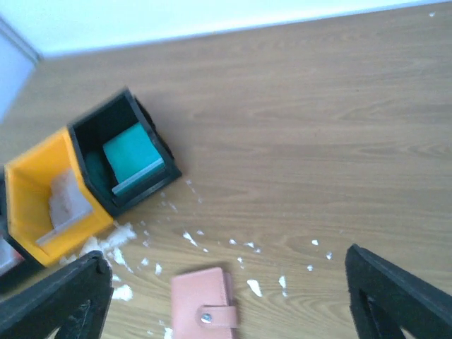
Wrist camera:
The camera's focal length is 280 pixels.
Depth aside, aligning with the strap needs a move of 16 millimetres to the left and 214 millimetres down.
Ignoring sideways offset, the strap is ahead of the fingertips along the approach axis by 134 millimetres.
